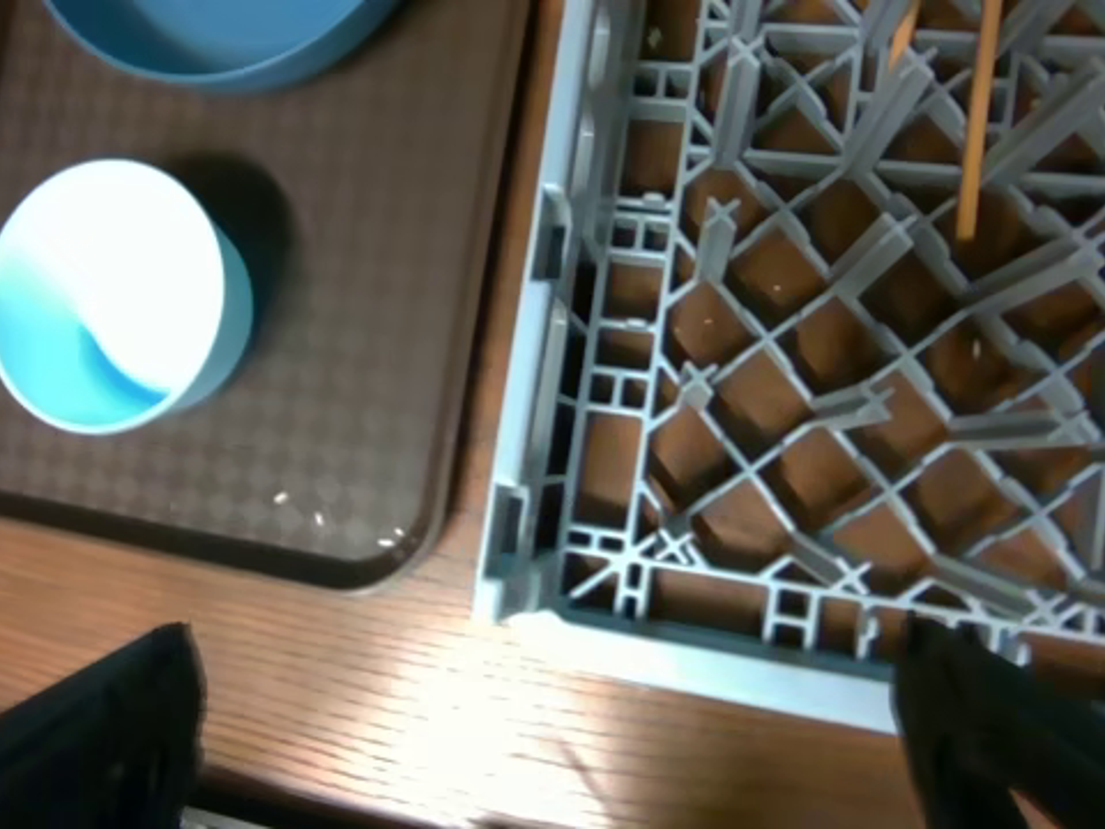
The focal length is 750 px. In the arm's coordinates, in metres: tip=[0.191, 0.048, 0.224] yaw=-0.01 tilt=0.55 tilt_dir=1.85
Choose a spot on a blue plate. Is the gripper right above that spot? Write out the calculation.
Blue plate: at (212, 44)
Going straight down, the gripper lands at: (626, 544)
Gap right in the picture ~ -0.202 m
Gap up in the picture ~ 0.242 m
Picture right, in the arm's axes = (cos(yaw), sin(yaw)) = (cos(-0.01), sin(-0.01)) = (1.000, -0.010)
Picture up, in the arm's axes = (-sin(yaw), cos(yaw)) = (0.010, 1.000)
Move = gap right * picture right + gap up * picture up = -0.202 * (1.000, -0.010) + 0.242 * (0.010, 1.000) = (-0.200, 0.244) m
New position = tip + move = (0.191, 0.048) + (-0.200, 0.244) = (-0.009, 0.292) m
Distance to move = sqrt((-0.200)**2 + 0.244**2) = 0.315 m
Lined up (within 0.02 m)? 0.315 >= 0.02, so no
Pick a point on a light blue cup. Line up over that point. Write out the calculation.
Light blue cup: at (116, 295)
Going straight down, the gripper lands at: (626, 544)
Gap right in the picture ~ -0.248 m
Gap up in the picture ~ 0.116 m
Picture right, in the arm's axes = (cos(yaw), sin(yaw)) = (cos(-0.01), sin(-0.01)) = (1.000, -0.010)
Picture up, in the arm's axes = (-sin(yaw), cos(yaw)) = (0.010, 1.000)
Move = gap right * picture right + gap up * picture up = -0.248 * (1.000, -0.010) + 0.116 * (0.010, 1.000) = (-0.247, 0.118) m
New position = tip + move = (0.191, 0.048) + (-0.247, 0.118) = (-0.056, 0.166) m
Distance to move = sqrt((-0.247)**2 + 0.118**2) = 0.274 m
Lined up already (within 0.02 m)? 0.274 >= 0.02, so no
